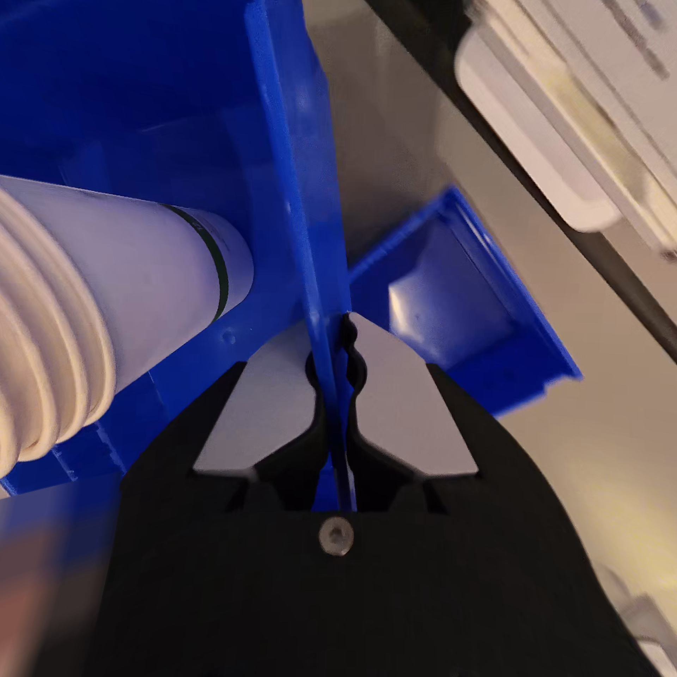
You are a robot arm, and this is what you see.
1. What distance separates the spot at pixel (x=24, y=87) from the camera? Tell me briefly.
113 mm or so.
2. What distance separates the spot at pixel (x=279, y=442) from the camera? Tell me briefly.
68 mm or so.
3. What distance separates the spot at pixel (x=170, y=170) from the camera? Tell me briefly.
158 mm or so.
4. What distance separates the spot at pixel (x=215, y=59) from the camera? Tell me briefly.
115 mm or so.
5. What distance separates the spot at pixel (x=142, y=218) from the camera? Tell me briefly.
99 mm or so.
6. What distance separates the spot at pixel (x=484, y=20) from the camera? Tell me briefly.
161 mm or so.
